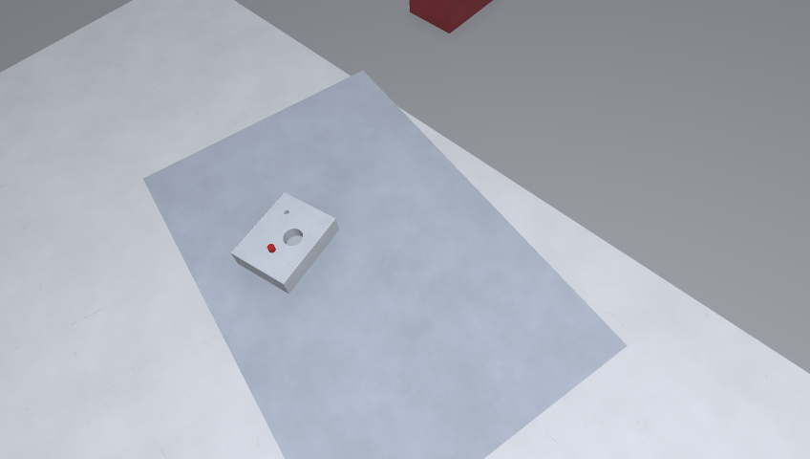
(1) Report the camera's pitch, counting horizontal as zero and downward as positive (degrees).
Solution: approx. 58 deg
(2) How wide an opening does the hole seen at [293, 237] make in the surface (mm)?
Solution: approx. 21 mm
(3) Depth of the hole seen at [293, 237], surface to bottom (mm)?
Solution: approx. 15 mm
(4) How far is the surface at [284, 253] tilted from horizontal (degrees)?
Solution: approx. 0 deg
